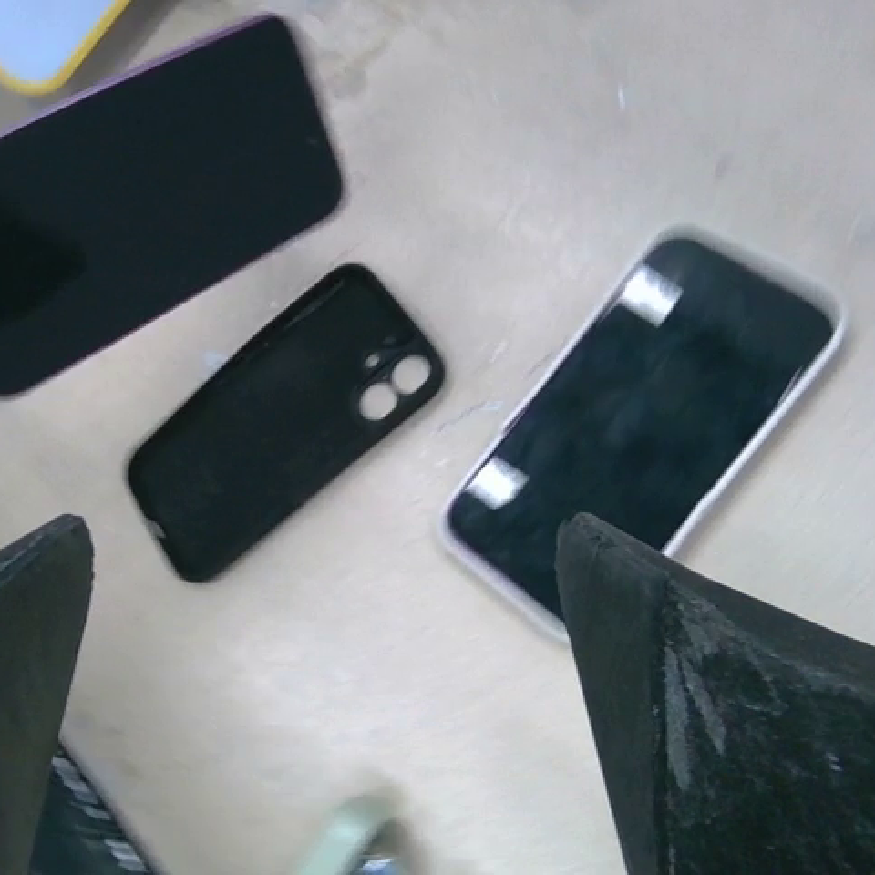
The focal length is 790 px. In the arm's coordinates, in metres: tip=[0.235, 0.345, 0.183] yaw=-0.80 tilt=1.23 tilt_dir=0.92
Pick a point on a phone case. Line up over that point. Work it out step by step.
Phone case: at (268, 432)
Where the gripper would land: (511, 611)
Error right in the picture ≈ -0.104 m
Error up in the picture ≈ 0.084 m
Picture right, in the arm's axes = (cos(yaw), sin(yaw)) = (cos(-0.80), sin(-0.80)) = (0.697, -0.717)
Picture up, in the arm's axes = (-sin(yaw), cos(yaw)) = (0.717, 0.697)
Move = error right * picture right + error up * picture up = -0.104 * (0.697, -0.717) + 0.084 * (0.717, 0.697) = (-0.012, 0.133) m
Goal = tip + move = (0.235, 0.345) + (-0.012, 0.133) = (0.223, 0.478) m
Length of the move = sqrt((-0.012)^2 + 0.133^2) = 0.134 m
Already lined up (within 0.02 m)? 0.134 >= 0.02, so no
